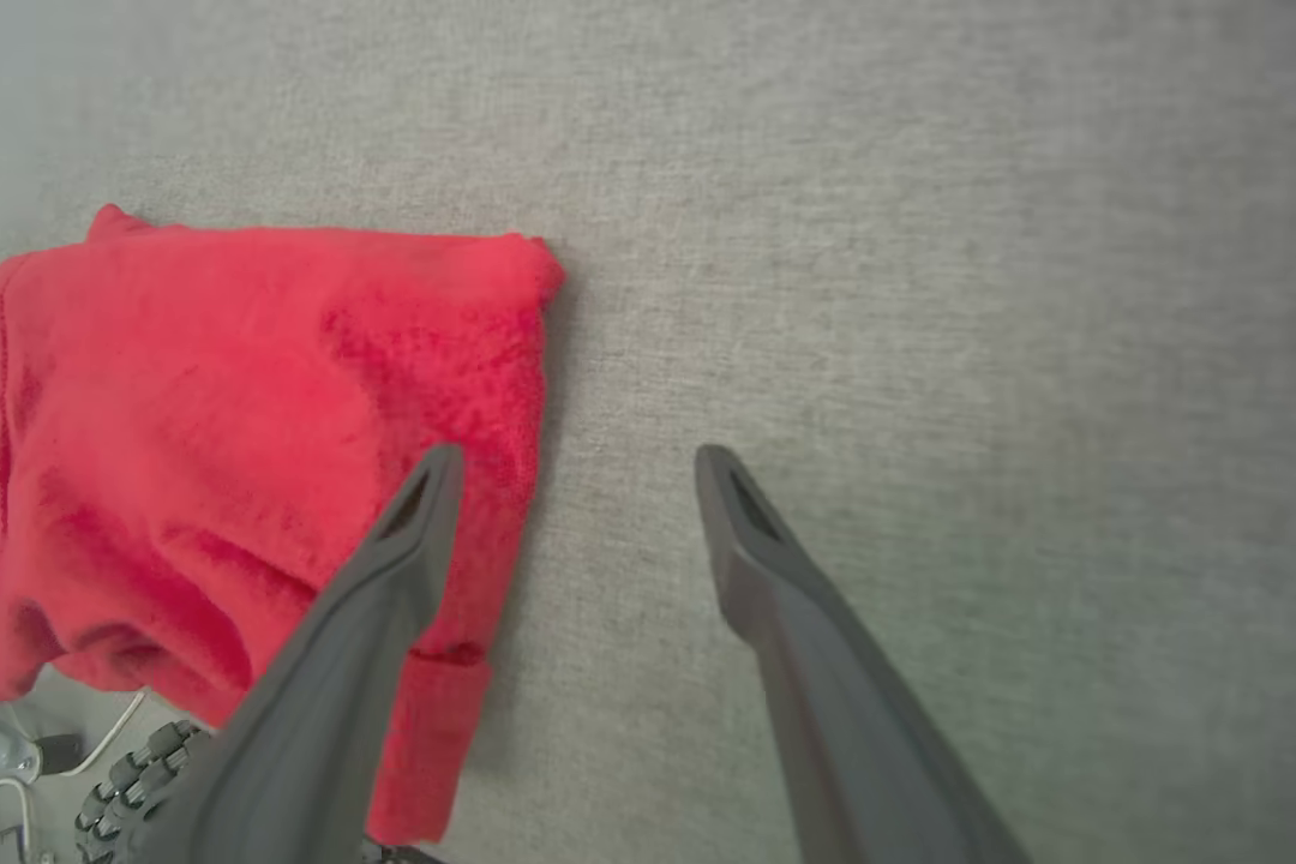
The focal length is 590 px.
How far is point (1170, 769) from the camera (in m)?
0.094
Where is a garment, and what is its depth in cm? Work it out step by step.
Location: (223, 376)
Endpoints: (209, 721), (272, 229)
Size in pixels = √((272 - 209)² + (721 - 229)²) = 496 px
Physical size ≈ 13.6 cm
Distance from the camera = focal length × physical size / size in pixels = 590 × 13.6 / 496 = 16.2 cm
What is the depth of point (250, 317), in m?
0.152
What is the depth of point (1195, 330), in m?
0.100
